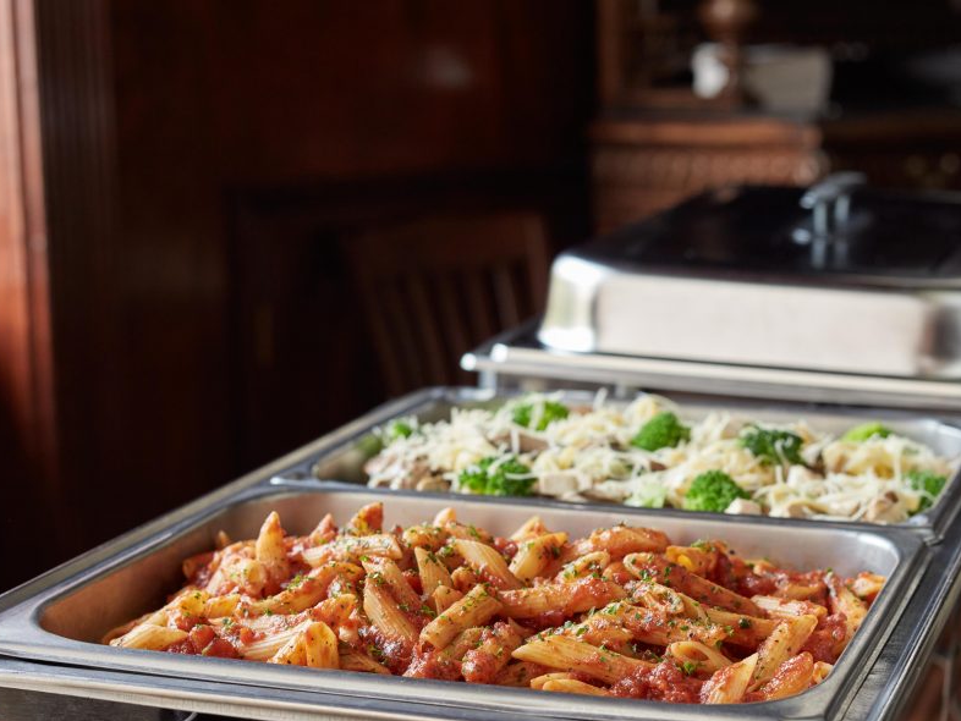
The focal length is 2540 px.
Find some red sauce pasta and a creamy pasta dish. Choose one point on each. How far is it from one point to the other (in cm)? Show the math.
Red sauce pasta: at (515, 609), depth ≈ 104.2 cm
Creamy pasta dish: at (664, 462), depth ≈ 129.0 cm
Gap across the image ≈ 9.2 cm
Depth gap = 129.0 - 104.2 = 24.8 cm
Straight-line distance = √(gap across the image² + depth gap²) = √(9.2² + 24.8²) = 26.5 cm
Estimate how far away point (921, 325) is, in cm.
142.5
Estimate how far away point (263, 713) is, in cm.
92.7
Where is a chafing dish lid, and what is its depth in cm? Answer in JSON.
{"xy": [811, 279], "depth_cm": 145.4}
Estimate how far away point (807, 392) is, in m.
1.412
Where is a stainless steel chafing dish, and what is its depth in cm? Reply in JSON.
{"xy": [833, 423], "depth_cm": 137.8}
